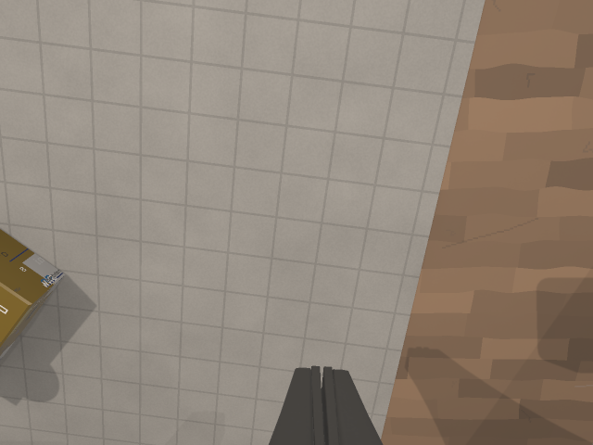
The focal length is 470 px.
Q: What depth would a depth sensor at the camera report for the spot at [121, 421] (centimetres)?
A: 23.6
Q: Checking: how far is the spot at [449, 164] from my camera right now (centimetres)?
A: 18.3
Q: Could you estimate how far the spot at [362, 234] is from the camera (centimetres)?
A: 19.5
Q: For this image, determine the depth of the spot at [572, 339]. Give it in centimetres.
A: 20.8
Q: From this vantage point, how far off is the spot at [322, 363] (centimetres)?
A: 21.8
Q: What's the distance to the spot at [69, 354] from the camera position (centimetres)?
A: 22.3
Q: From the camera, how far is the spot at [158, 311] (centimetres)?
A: 21.2
